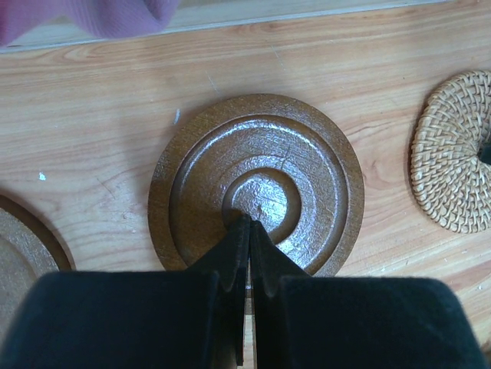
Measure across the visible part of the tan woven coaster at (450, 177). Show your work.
Actual size ≈ 9.0 cm
Edge pixels: (451, 79), (451, 229)
Size in the image = 229 − 79 = 150 px
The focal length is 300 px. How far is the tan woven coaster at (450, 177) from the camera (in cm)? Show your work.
Distance from the camera = focal length × actual size / size in the image = 300 × 9.0 / 150 = 18.0 cm
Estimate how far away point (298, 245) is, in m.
0.153
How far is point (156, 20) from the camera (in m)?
0.066
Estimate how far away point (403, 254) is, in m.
0.185
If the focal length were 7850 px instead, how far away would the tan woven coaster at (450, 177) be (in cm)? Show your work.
Distance from the camera = focal length × actual size / size in the image = 7850 × 9.0 / 150 = 471.0 cm
